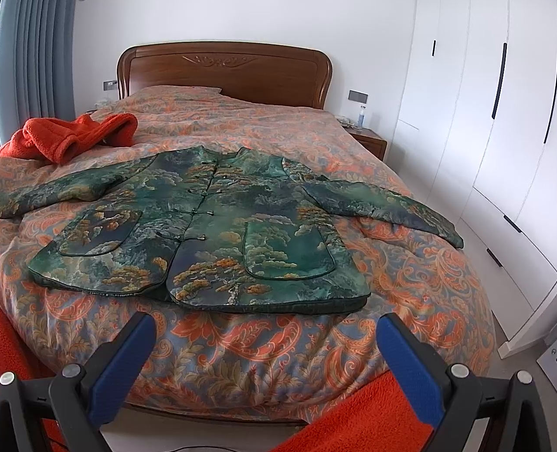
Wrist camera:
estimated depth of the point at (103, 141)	84.8 cm
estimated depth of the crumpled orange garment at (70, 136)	68.1 cm
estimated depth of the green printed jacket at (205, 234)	42.1 cm
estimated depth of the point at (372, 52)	186.2 cm
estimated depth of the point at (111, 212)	44.5 cm
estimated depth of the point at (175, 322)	31.4 cm
